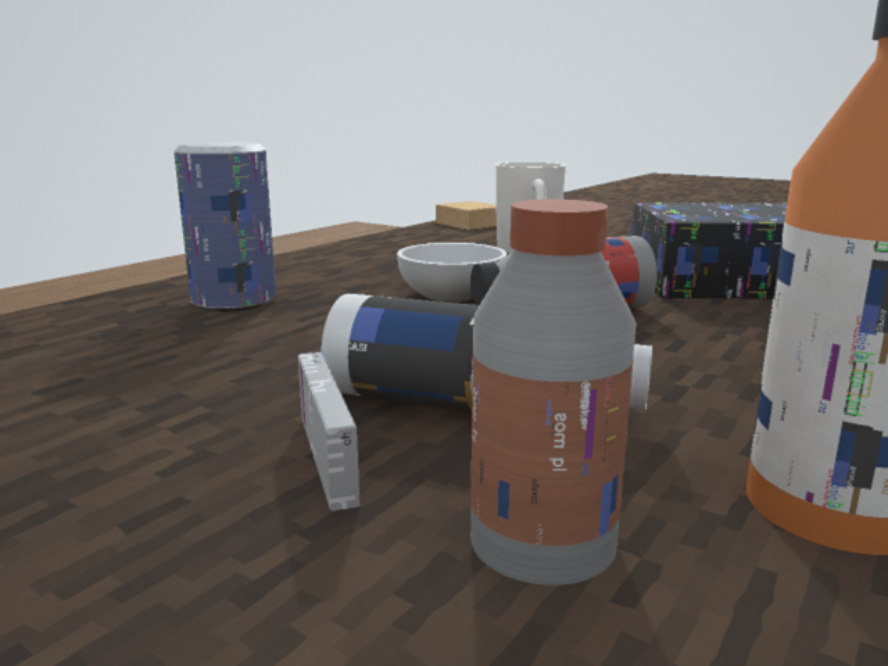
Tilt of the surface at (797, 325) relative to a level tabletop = 90 deg
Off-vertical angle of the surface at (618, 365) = 0 deg
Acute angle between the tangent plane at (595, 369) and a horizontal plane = 90 deg
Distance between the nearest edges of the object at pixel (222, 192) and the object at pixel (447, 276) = 98 millimeters
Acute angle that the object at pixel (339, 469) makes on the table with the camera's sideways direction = 72 deg
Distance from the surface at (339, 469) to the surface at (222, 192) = 310 millimeters
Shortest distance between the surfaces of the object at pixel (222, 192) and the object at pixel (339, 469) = 212 millimeters
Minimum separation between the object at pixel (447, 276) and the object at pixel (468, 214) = 276 millimeters
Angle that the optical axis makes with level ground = 18 deg
